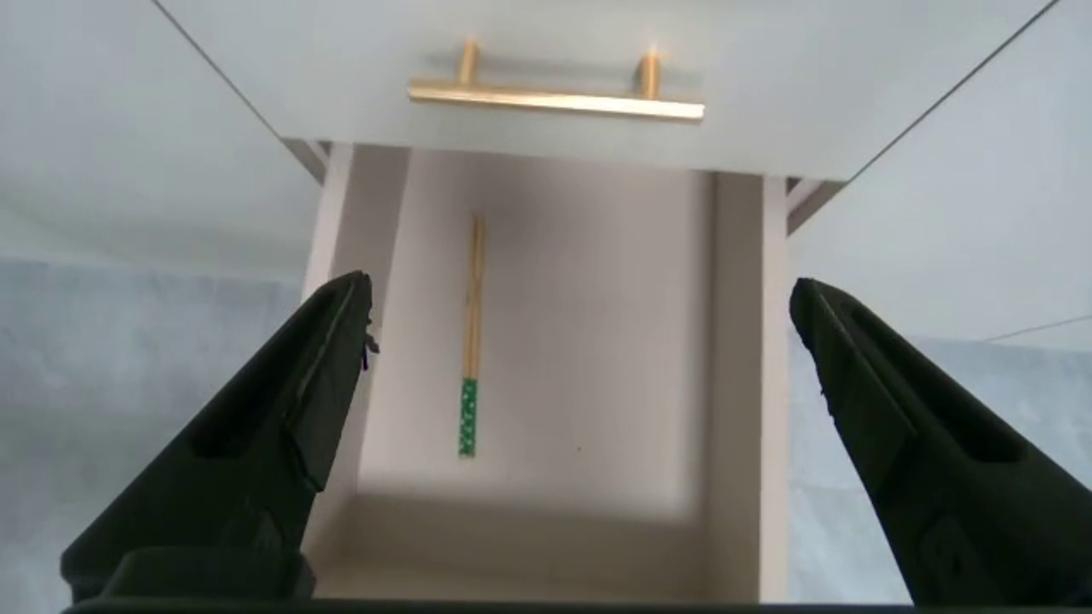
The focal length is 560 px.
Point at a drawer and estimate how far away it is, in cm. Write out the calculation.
Position in the image: (816, 75)
Opposite edges: (239, 89), (949, 89)
Apparent size = 949 − 239 = 710 px
Real size ≈ 42.0 cm
Depth = focal length × real size / apparent size = 560 × 42.0 / 710 = 33.1 cm
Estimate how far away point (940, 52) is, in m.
0.29
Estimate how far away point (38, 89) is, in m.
0.36
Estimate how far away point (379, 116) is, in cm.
37.0
